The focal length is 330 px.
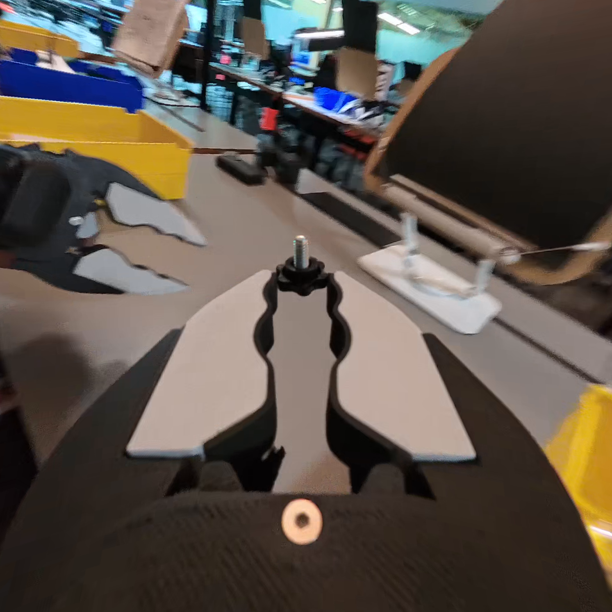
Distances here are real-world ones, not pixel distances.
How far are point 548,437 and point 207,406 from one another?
0.445m

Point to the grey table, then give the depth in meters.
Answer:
(251, 232), 0.581 meters

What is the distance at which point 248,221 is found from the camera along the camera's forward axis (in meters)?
0.613

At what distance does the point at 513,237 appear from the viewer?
0.402 m

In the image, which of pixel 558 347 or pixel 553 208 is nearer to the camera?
pixel 553 208

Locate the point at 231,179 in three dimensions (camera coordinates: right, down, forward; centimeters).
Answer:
(-17.2, -29.7, 75.8)

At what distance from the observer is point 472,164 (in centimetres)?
43.4

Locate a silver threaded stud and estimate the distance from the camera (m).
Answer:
[301, 251], 0.133 m

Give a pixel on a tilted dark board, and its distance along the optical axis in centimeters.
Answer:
[549, 121], 39.4 centimeters

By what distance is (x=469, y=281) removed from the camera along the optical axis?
64.4 centimetres

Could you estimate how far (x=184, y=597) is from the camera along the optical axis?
4.4cm

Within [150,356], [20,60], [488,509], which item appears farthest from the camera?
[20,60]

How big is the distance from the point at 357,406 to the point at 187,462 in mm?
37

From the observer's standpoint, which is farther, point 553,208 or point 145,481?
point 553,208

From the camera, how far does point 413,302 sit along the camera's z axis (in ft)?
1.744

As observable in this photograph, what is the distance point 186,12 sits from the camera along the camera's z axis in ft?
3.313

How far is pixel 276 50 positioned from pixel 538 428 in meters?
5.514

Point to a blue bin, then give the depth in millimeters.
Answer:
(68,83), 715 millimeters

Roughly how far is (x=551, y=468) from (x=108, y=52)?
2391 mm

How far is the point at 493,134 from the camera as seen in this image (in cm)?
42.4

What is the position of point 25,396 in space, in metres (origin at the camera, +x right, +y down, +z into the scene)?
(-0.227, 0.073, 0.270)
